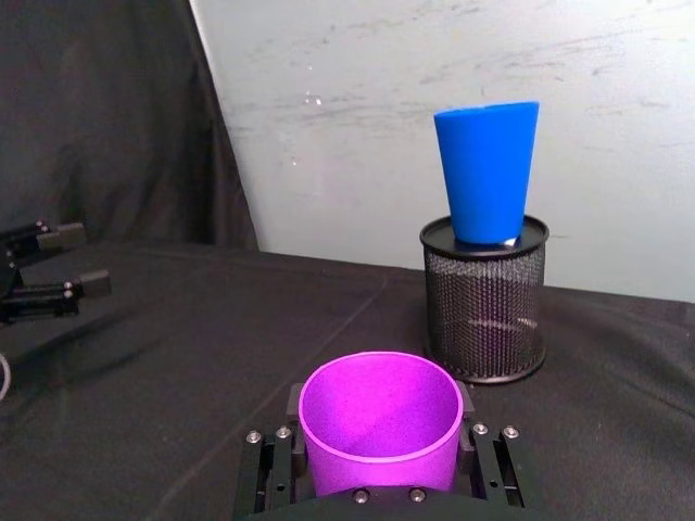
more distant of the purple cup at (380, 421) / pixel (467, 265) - Pixel (467, 265)
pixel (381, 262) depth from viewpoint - 34in
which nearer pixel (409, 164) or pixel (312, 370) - Pixel (312, 370)
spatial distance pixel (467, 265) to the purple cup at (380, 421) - 5in
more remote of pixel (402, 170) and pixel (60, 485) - Pixel (402, 170)
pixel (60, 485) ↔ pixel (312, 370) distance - 7in
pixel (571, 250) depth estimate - 25in
